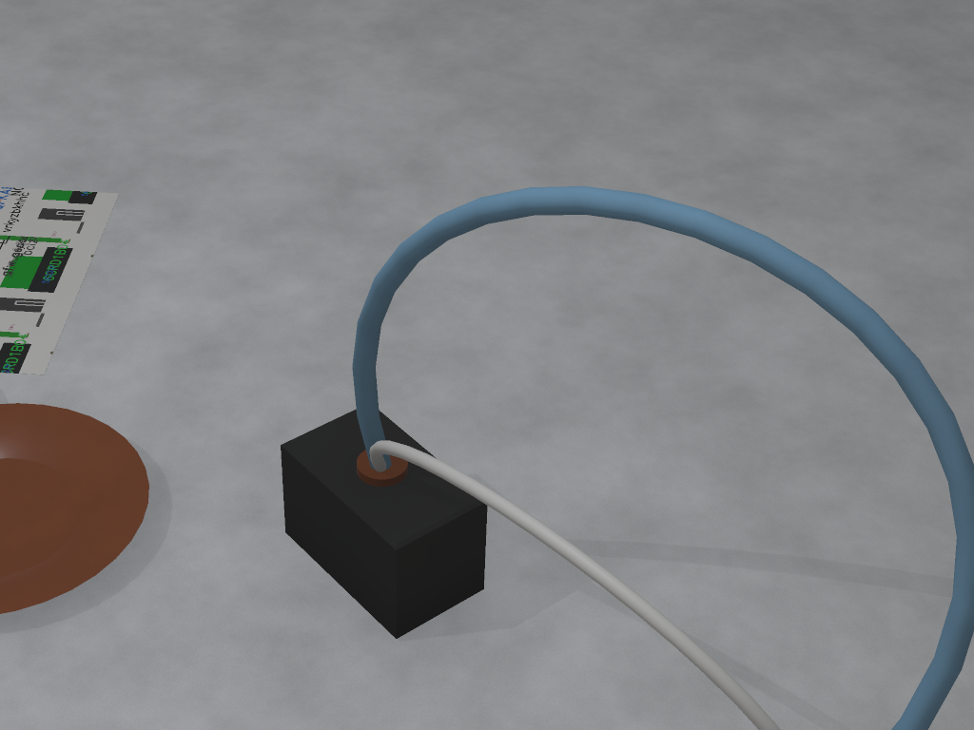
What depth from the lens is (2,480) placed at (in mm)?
960

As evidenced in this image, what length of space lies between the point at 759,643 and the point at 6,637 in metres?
0.388

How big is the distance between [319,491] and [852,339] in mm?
397

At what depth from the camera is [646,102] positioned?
4.394 ft

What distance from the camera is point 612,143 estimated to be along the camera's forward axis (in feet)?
4.223

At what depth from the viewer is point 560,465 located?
0.992 metres

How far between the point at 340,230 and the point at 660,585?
391mm

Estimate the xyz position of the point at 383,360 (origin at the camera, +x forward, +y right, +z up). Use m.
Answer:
(1.065, -0.065, 0.003)

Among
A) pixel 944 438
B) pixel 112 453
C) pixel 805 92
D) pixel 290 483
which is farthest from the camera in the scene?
pixel 805 92

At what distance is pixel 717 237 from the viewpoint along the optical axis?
0.628 m

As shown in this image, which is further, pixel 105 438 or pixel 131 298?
pixel 131 298

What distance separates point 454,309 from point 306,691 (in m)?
0.336

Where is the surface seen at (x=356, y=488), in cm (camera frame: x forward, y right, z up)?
(87.0, -6.7, -6.3)

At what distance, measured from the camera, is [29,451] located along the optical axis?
977 millimetres

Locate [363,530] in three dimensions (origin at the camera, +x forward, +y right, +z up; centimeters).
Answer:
(85.8, -6.2, -8.4)

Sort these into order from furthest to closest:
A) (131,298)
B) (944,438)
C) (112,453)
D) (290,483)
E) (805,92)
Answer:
1. (805,92)
2. (131,298)
3. (112,453)
4. (290,483)
5. (944,438)

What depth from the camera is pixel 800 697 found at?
857 millimetres

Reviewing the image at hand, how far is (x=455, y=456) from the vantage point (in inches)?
39.16

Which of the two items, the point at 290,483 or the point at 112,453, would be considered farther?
the point at 112,453

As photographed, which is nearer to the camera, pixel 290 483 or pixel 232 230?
pixel 290 483

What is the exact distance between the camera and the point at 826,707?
33.53 inches

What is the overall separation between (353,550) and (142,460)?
0.173 metres

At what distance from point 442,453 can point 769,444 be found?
0.638ft
